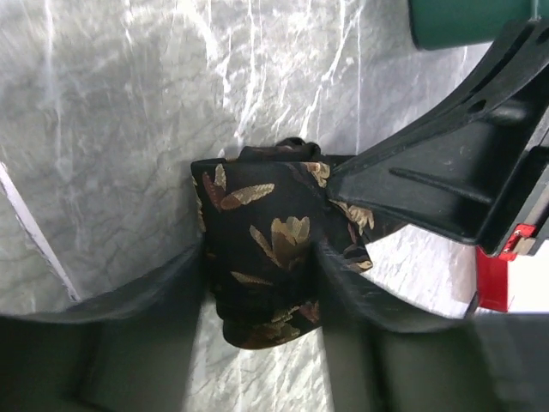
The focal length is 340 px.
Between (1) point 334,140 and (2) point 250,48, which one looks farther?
(1) point 334,140

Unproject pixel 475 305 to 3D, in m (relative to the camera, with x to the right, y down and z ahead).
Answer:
(0.323, 0.155, 0.531)

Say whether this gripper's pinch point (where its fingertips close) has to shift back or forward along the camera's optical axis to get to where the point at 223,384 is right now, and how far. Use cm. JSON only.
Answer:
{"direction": "forward", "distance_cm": 2.4}

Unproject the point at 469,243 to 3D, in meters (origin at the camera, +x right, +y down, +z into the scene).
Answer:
(0.096, 0.017, 0.163)

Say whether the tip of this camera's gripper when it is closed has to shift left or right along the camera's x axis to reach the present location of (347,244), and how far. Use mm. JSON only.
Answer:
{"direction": "right", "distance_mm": 45}

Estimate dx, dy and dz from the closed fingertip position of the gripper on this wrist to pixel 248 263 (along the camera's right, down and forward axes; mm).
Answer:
(-4, 5, -15)

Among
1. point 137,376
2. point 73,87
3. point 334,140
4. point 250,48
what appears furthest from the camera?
point 334,140

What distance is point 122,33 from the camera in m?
0.121

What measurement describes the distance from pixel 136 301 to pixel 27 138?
0.221 ft

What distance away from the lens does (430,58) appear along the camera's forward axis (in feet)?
1.022

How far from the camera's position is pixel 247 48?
0.161m

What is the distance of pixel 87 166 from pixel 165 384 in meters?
0.077

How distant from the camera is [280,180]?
0.136 meters

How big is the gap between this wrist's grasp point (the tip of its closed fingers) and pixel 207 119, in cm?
6.2

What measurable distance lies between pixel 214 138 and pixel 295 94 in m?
0.061

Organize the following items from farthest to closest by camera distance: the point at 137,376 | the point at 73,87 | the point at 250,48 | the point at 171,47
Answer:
the point at 250,48, the point at 171,47, the point at 73,87, the point at 137,376

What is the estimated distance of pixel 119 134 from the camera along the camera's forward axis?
124mm

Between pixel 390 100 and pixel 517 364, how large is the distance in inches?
10.41

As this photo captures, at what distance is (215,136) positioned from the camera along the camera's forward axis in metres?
0.154

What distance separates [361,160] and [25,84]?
0.141 meters

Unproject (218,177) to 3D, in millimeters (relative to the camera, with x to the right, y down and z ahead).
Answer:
(-21, -12, 131)

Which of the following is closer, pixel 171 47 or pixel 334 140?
pixel 171 47

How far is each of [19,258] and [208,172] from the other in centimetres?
6.8

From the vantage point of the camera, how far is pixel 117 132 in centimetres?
12.3

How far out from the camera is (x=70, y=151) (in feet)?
0.372

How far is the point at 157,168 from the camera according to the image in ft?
0.446
